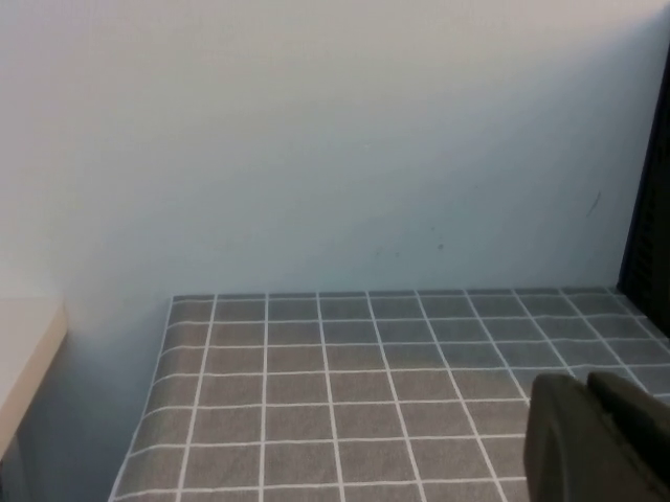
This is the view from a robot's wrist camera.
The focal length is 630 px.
(1) If I'm looking through this camera, how far away is the spot at pixel x=406, y=370? I need it in centimeters. Digits only.
Solution: 52.4
(2) Give me the direct distance from the spot at pixel x=327, y=217 to the spot at pixel x=519, y=231. I need it in centimeters. Digits only.
Solution: 19.8
(3) Estimate depth: the spot at pixel x=519, y=231. I need it in centimeters. Digits only.
Solution: 64.3
(4) How long would a straight line from the spot at pixel x=663, y=250 to the spot at pixel x=255, y=150 be? I need it in centimeters. Digits only.
Solution: 39.3
(5) The spot at pixel x=274, y=275 — depth? I need it in centimeters. Digits only.
Solution: 63.5
(6) What's the spatial distance between the spot at pixel x=406, y=370 and the spot at pixel x=274, y=275? I need it in centimeters. Digits only.
Solution: 18.0
